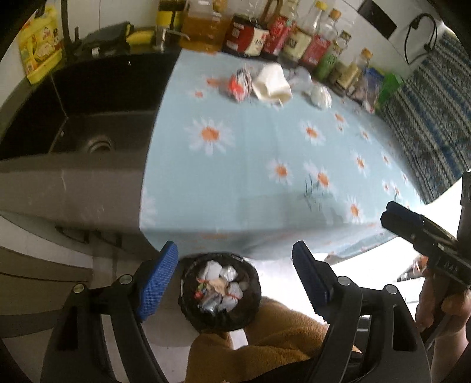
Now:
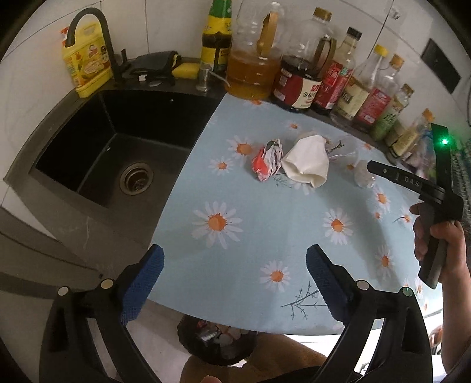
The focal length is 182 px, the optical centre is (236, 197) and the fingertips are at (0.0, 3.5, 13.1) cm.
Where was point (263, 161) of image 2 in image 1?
[238, 83]
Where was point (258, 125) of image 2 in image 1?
[220, 66]
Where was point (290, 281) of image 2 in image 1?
[294, 175]
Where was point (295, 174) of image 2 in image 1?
[264, 97]
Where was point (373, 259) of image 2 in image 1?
[349, 160]
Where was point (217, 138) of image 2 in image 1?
[186, 76]
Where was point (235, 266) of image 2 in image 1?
[240, 167]
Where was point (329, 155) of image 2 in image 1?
[288, 82]
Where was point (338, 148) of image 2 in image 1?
[294, 76]
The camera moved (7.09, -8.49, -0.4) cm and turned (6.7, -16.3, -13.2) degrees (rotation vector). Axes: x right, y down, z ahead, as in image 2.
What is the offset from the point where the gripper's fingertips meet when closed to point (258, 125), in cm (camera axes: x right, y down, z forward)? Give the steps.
In image 1: (220, 66)
Lens distortion: large, but it has little effect on this depth
Without the rotation = (220, 66) rotated by (-6.7, 16.3, 13.2) degrees = (298, 97)
Disparity in x = 298 - 258 = 40 px
Pixels from centre = 298 - 236 = 62 px
Depth = (focal length * move right - pixels from centre * move ahead) / disparity = (182 * 7.09 - 62 * (-0.4)) / 40 = (1290.38 - (-24.8)) / 40 = 1315.18 / 40 = 32.9 cm
Right of the camera: about 4.2 cm
Down from the camera: about -13.7 cm
From the fingertips = (right, down, depth) - fingertips = (4.2, -13.7, 32.9) - (0.0, 3.5, 13.1) = (4.2, -17.2, 19.8) cm
Is that point where the fingertips would close? no
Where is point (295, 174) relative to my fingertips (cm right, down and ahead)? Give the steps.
In image 1: (264, 97)
Lens distortion: too large to triangulate
Depth: about 27.1 cm
Right of the camera: about 9.1 cm
Down from the camera: about -3.5 cm
From the fingertips = (right, down, depth) - fingertips = (9.1, -3.5, 27.1) - (0.0, 3.5, 13.1) = (9.1, -7.0, 14.0) cm
Is that point where the fingertips would close? no
